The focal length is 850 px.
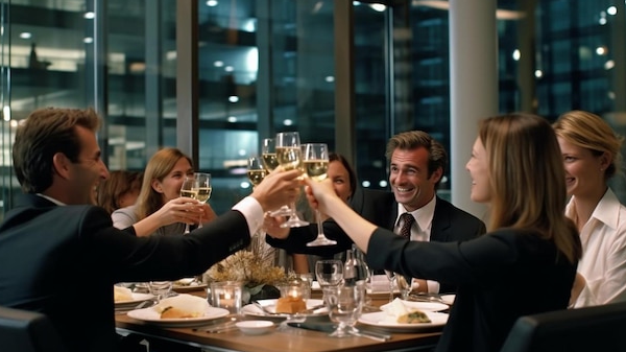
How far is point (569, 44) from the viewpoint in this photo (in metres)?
5.71

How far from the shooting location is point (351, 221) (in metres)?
2.46

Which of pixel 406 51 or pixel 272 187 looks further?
pixel 406 51

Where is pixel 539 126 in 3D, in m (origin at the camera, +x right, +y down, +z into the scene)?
(0.61, -0.13, 2.29)

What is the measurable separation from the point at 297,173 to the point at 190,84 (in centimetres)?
285

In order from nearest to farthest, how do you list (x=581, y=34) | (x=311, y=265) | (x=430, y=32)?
(x=311, y=265)
(x=581, y=34)
(x=430, y=32)

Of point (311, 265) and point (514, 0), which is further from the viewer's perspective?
point (514, 0)

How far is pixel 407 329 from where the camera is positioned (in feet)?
8.35

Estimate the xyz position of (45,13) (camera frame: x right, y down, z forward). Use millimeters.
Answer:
(-1811, -1101, 5759)

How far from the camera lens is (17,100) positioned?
5.50m

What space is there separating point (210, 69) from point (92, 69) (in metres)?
0.84

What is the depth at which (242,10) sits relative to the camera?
6.39m

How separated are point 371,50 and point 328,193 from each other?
4527 mm

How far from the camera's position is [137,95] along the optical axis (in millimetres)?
6176

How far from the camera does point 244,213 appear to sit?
8.72ft

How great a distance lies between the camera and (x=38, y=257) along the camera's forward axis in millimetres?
2322

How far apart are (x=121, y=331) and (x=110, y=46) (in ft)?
11.7

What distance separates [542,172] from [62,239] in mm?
1308

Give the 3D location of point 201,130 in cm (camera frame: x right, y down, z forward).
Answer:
(-80, -33, 611)

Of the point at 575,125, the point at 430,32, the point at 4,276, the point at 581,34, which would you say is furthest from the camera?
the point at 430,32

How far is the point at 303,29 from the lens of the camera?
672cm

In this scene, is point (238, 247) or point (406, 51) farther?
point (406, 51)

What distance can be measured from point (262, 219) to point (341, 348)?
586mm
